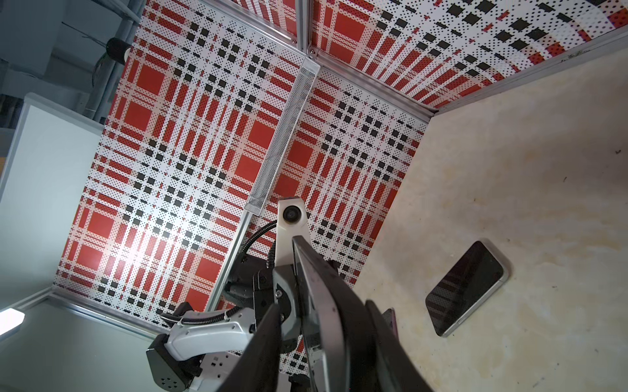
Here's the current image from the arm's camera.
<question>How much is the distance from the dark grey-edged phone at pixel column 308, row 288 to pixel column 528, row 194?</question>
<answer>369 mm</answer>
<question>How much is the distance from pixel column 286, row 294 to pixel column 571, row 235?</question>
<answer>320 mm</answer>
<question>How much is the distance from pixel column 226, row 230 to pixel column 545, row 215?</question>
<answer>776 mm</answer>
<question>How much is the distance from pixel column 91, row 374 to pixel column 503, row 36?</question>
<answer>1488 mm</answer>
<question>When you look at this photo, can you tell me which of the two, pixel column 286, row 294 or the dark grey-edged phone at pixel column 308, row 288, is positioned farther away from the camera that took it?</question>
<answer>pixel column 286, row 294</answer>
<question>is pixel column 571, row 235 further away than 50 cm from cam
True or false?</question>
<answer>false</answer>
